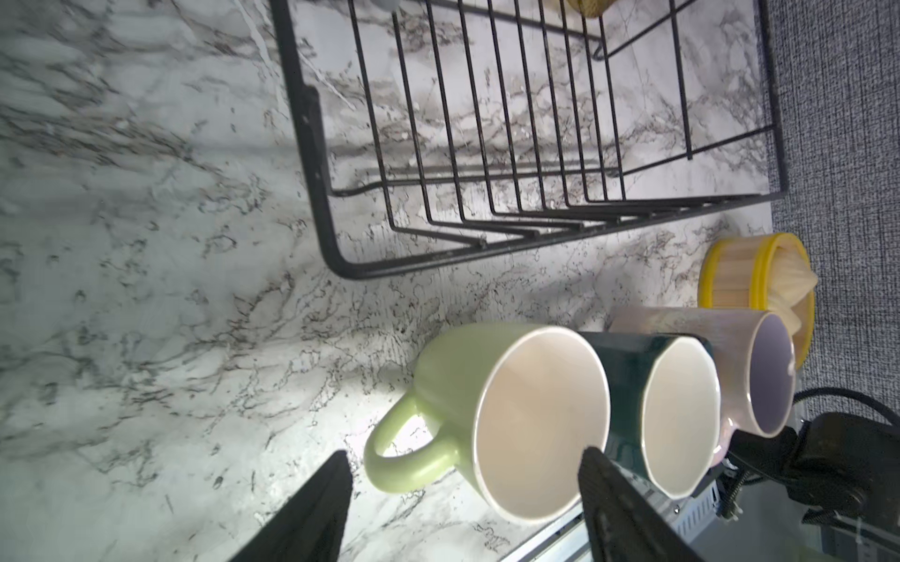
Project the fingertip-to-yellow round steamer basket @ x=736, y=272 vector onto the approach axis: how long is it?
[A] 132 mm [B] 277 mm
B
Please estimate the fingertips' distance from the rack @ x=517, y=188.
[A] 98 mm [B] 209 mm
B
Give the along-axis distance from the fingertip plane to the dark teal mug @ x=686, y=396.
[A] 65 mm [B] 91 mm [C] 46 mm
B
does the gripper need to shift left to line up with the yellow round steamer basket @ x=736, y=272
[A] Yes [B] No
B
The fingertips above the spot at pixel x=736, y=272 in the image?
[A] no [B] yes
A
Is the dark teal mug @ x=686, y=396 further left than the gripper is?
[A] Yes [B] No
B
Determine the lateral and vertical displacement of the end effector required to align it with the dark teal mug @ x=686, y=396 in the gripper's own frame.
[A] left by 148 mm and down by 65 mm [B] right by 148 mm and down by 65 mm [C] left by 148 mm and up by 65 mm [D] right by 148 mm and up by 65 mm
B
